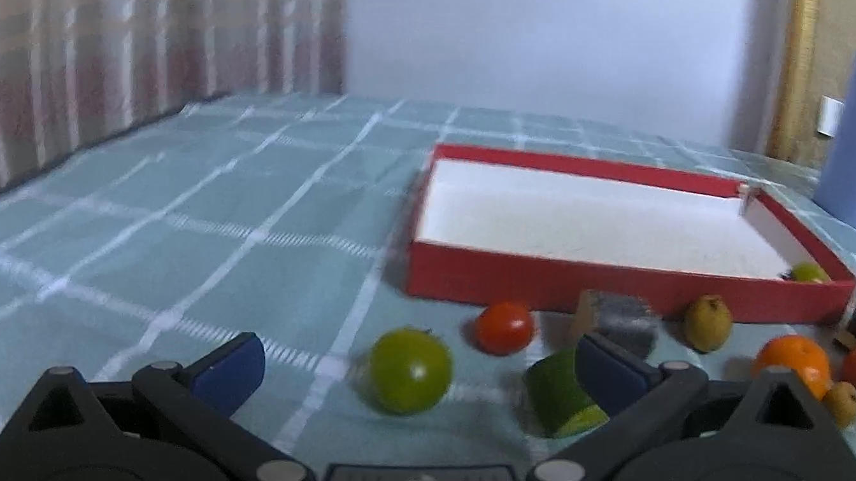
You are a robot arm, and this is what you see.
Input: farther from camera: the red box or the greyish block?
Output: The red box
Input: What's the camera depth reading for the red tomato? No need to be exact.
Output: 0.21 meters
Input: Seen from the camera, which is farther off, the yellowish pear or the green apple?
Output: The yellowish pear
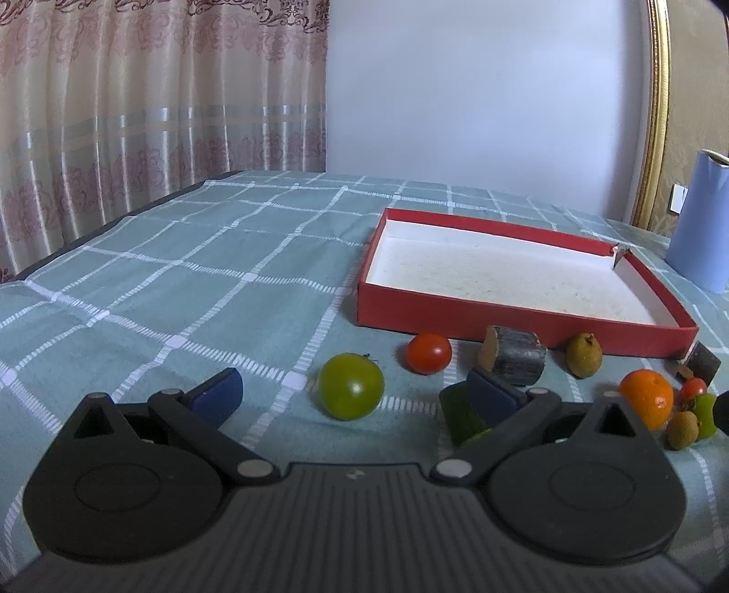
Input: farther from camera: the green tomato near (349, 392) or the red tray?
Output: The red tray
Input: What's the camera depth reading for the red tomato near (428, 352)? No need to be exact.
Output: 0.19 meters
